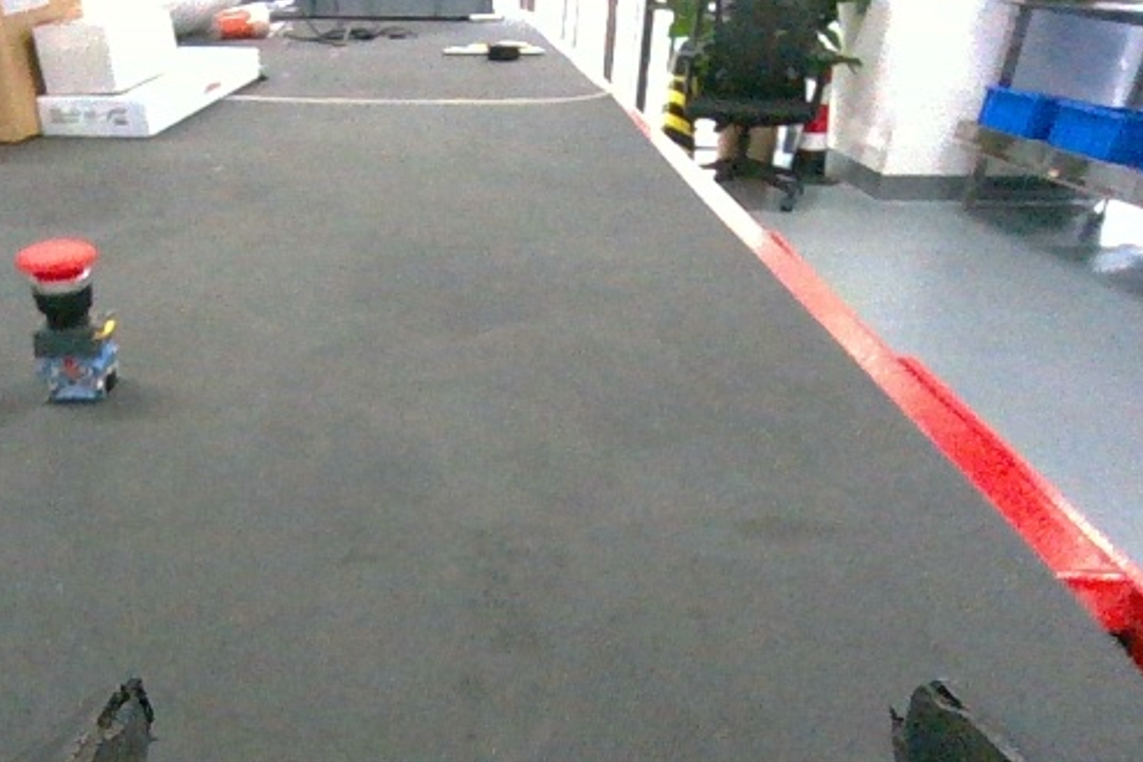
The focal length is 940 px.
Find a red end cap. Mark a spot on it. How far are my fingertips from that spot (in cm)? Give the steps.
Where the fingertips would meet: pixel (518, 707), depth ≈ 10.1 cm
Red end cap: pixel (59, 259), depth ≈ 46.7 cm
Forward = object depth - fingertip depth = 46.7 - 10.1 = 36.6 cm
Right of the fingertips ≈ -19.8 cm
Down from the fingertips ≈ -14.2 cm
Straight-line distance = √(forward² + right² + down²) = √(36.6² + (-19.8)² + (-14.2)²) = 44.0 cm
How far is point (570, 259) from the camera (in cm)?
74.7
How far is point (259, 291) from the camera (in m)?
0.67
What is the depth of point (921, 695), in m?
0.10
